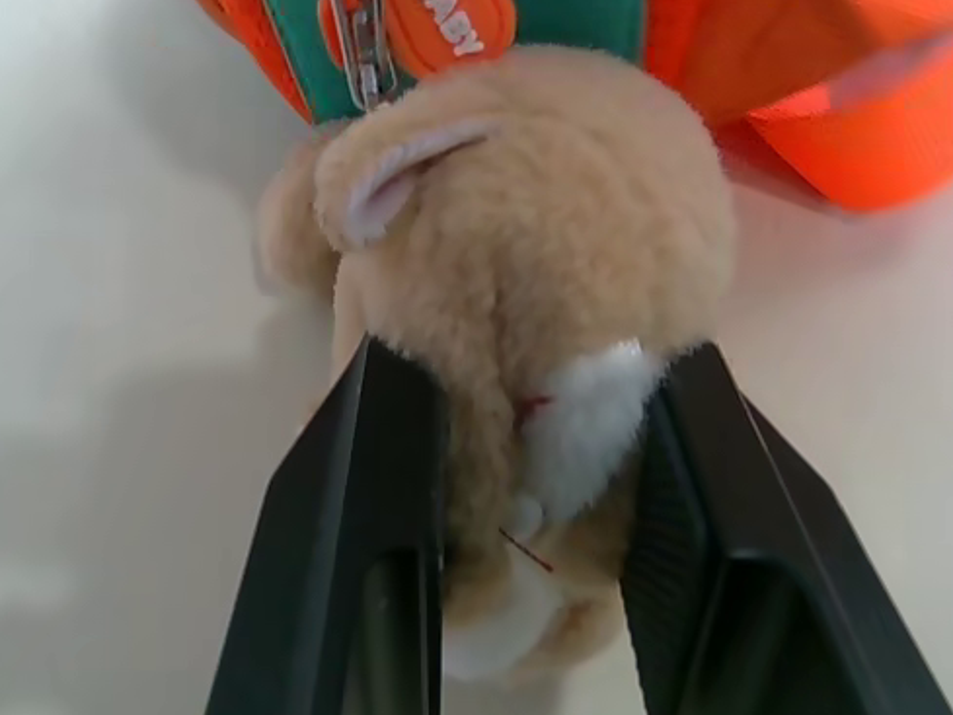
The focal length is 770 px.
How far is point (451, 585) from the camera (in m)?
0.07
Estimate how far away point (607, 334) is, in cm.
7.0
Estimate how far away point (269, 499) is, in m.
0.07
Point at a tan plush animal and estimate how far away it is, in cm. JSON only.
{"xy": [507, 285], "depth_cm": 7.2}
